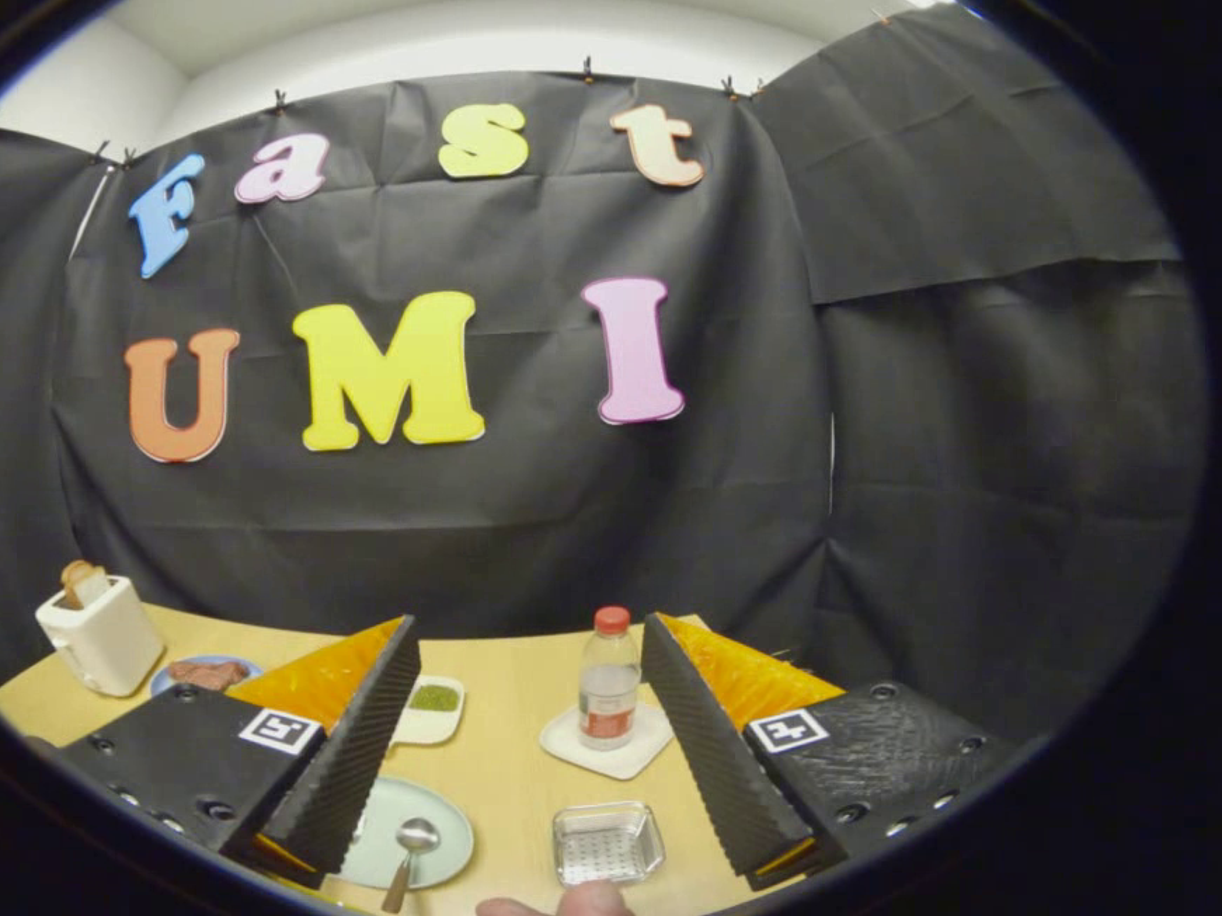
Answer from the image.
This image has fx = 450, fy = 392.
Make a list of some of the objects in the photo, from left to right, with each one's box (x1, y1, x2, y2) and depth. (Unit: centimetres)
pink letter: [234, 133, 330, 205]; 72.5 cm
yellow letter: [293, 292, 484, 450]; 77.7 cm
small square dish: [391, 676, 466, 745]; 41.5 cm
yellow letter: [438, 104, 529, 178]; 79.5 cm
small square dish: [539, 703, 673, 781]; 37.4 cm
clear plastic bottle: [579, 606, 641, 750]; 33.5 cm
pink letter: [582, 278, 685, 424]; 81.2 cm
orange letter: [610, 104, 704, 187]; 83.4 cm

